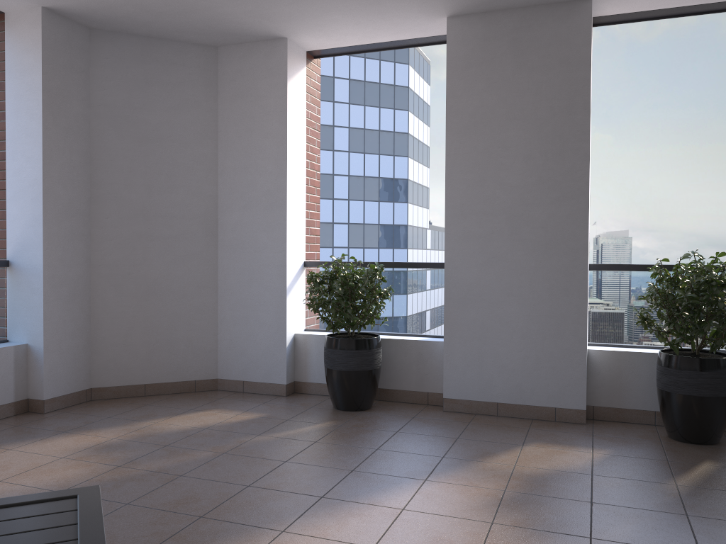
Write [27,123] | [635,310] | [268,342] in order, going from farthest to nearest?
1. [268,342]
2. [27,123]
3. [635,310]

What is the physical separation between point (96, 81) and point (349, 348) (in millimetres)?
2860

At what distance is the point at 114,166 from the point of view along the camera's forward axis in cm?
496

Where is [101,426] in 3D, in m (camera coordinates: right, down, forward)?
(-1.75, 1.03, 4.20)

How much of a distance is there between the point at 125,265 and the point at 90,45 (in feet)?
5.66

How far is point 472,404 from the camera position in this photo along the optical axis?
459cm

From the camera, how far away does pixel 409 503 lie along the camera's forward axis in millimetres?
2920

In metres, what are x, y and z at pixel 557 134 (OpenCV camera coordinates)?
(1.35, -0.95, 4.35)

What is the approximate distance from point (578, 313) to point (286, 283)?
224cm

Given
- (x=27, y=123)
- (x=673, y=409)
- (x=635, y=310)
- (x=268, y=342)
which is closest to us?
(x=673, y=409)

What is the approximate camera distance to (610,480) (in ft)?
10.6

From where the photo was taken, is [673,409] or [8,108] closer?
[673,409]

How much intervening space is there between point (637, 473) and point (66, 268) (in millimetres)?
4061

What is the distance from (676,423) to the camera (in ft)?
12.8

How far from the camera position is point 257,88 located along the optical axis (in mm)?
5153

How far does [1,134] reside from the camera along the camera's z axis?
4.60 m

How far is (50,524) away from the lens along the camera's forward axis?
62.0 inches

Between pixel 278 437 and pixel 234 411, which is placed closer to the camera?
pixel 278 437

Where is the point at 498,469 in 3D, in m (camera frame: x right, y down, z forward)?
(0.73, 1.07, 3.40)

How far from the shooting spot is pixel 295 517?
2753 millimetres

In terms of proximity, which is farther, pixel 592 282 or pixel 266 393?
pixel 266 393

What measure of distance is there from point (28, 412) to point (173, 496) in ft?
7.18

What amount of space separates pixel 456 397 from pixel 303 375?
4.36 ft
